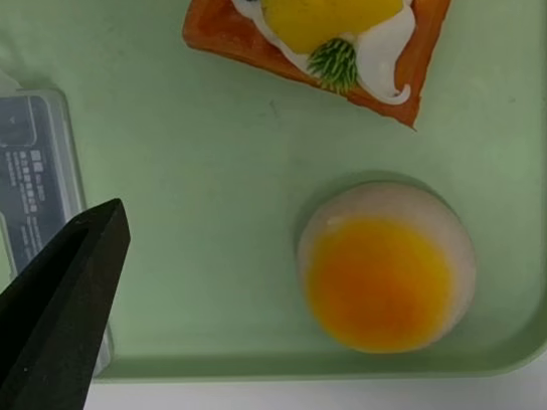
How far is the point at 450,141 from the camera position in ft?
0.81

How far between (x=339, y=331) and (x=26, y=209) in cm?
13.9

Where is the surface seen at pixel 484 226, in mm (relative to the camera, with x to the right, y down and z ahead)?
(84, 9, 254)

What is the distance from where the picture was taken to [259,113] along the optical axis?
0.26 m

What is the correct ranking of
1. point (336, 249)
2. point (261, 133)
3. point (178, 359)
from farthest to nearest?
point (178, 359)
point (261, 133)
point (336, 249)

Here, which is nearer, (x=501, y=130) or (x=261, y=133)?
(x=501, y=130)

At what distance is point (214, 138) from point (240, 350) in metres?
0.10

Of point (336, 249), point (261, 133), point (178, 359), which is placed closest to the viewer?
point (336, 249)

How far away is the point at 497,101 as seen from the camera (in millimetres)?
240

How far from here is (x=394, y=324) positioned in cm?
23.9

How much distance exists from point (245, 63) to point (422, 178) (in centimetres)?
8.1

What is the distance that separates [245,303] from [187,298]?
0.03m

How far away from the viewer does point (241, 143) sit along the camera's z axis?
0.27 metres

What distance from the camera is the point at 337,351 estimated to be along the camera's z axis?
0.924 feet

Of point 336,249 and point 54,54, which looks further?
point 54,54

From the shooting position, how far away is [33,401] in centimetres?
8.1

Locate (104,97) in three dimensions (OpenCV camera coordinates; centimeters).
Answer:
(-6.8, -4.3, 27.3)

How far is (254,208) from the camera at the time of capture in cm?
27.2

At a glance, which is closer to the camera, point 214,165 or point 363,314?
point 363,314

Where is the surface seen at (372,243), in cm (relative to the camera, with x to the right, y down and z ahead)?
(3.6, 1.4, 23.4)

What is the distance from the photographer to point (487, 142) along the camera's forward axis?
0.803 feet

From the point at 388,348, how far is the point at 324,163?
0.08m

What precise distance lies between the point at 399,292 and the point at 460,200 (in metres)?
0.05
